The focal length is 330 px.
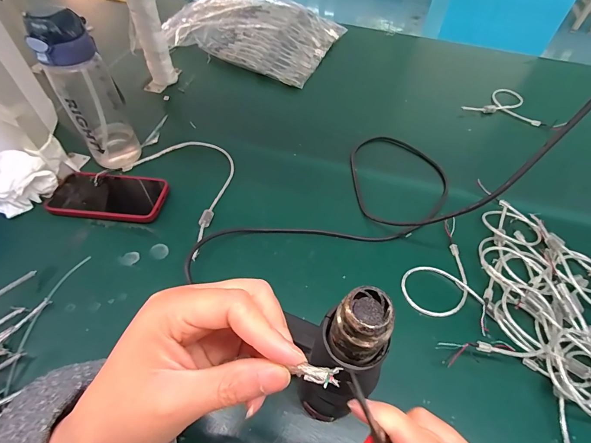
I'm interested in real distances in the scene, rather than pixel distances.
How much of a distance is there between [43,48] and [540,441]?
29.07 inches

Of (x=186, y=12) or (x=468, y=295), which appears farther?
(x=186, y=12)

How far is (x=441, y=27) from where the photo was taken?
1490mm

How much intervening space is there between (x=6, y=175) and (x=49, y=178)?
0.05m

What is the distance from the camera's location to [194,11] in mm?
919

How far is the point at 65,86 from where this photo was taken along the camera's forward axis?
46.6 centimetres

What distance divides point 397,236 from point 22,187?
55.8 centimetres

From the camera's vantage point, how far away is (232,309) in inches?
6.18

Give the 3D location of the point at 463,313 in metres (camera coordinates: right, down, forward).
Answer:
(0.229, 0.124, 0.435)

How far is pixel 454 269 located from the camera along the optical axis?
480mm

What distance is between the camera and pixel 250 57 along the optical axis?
76.9 centimetres

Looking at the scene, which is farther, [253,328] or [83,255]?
[83,255]

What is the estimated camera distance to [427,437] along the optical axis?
0.506 ft

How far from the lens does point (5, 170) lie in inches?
19.00

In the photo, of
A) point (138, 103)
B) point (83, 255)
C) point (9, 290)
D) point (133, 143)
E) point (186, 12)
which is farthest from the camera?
point (186, 12)

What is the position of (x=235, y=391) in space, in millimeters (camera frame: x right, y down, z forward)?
(-27, 78, 155)

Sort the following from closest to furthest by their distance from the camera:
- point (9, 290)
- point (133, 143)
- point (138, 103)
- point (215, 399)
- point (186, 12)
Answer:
point (215, 399) < point (9, 290) < point (133, 143) < point (138, 103) < point (186, 12)

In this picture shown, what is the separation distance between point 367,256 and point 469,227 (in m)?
0.18

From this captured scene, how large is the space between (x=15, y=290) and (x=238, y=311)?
41.4 cm

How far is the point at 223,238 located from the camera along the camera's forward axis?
48.0cm

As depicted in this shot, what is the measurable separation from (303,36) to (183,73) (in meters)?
0.30

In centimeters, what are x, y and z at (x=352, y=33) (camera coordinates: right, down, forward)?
(17.1, -55.7, 93.6)

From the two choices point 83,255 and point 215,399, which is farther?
point 83,255
